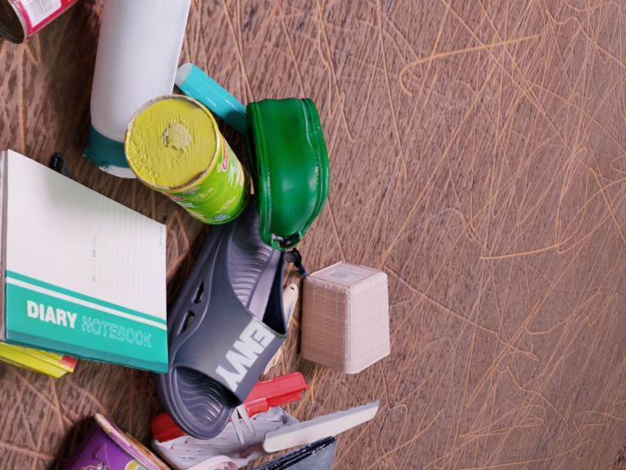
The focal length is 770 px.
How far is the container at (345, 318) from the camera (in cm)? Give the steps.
Opposite edges: (345, 262), (345, 373)
Actual span across the view ~ 13.9 cm
Span in the image = 373 - 262 = 111 px
Depth = focal length * actual span / span in the image = 770 * 13.9 / 111 = 96.4 cm
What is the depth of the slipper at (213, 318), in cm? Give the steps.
Opposite edges: (258, 213), (162, 404)
Actual span across the view ~ 21.4 cm
Span in the image = sqrt((258 - 162)**2 + (404 - 213)**2) = 214 px
Depth = focal length * actual span / span in the image = 770 * 21.4 / 214 = 77.0 cm
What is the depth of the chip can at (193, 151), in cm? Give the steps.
Opposite edges: (150, 100), (223, 224)
Actual span across the view ~ 12.3 cm
Span in the image = sqrt((223 - 150)**2 + (224 - 100)**2) = 144 px
Depth = focal length * actual span / span in the image = 770 * 12.3 / 144 = 65.8 cm
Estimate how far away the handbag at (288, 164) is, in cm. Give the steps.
Opposite edges: (274, 98), (293, 248)
Actual span across the view ~ 15.0 cm
Span in the image = sqrt((293 - 274)**2 + (248 - 98)**2) = 151 px
Depth = focal length * actual span / span in the image = 770 * 15.0 / 151 = 76.5 cm
